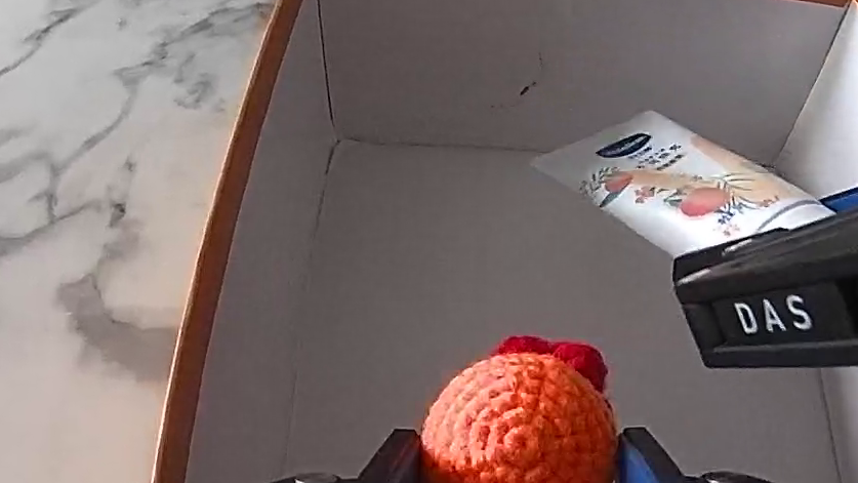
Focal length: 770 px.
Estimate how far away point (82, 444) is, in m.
0.248
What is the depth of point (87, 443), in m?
0.249
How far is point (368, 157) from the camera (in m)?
0.332
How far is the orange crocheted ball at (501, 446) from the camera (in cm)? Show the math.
Physical size ≈ 3.5 cm
Edge pixels: (422, 446), (615, 446)
Size in pixels = 615 - 422 = 193 px
Depth = focal length × physical size / size in pixels = 770 × 3.5 / 193 = 14.0 cm
